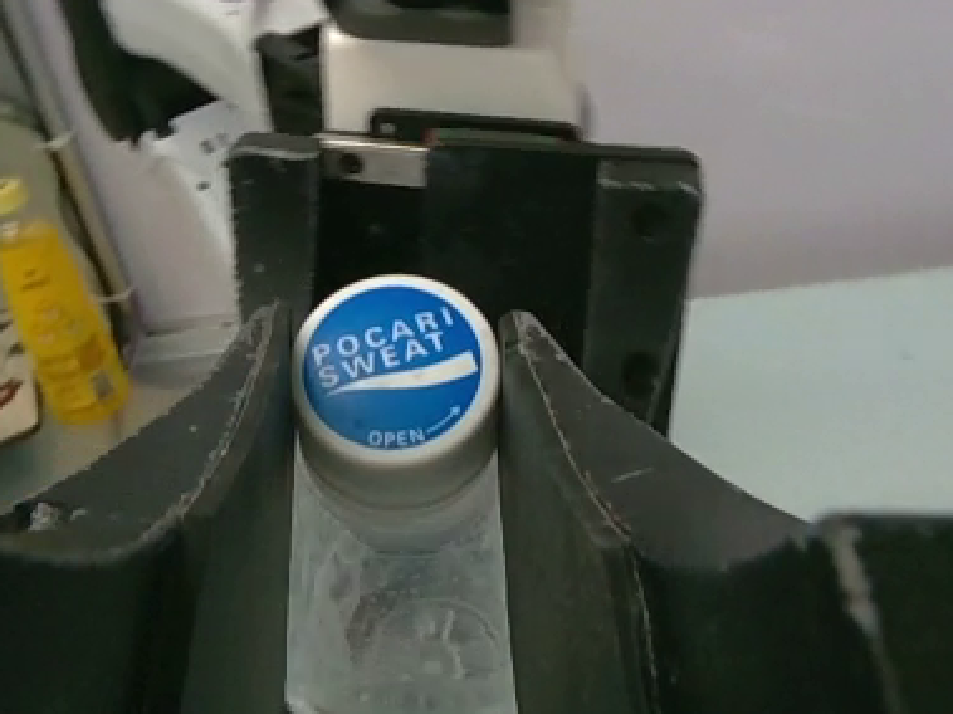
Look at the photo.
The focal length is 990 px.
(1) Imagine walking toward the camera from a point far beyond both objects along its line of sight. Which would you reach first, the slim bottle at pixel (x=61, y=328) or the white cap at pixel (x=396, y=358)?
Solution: The slim bottle.
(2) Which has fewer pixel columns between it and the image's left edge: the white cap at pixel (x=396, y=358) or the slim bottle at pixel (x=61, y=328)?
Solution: The slim bottle.
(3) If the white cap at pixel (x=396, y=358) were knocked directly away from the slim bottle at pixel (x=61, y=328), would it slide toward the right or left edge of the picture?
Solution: Right.
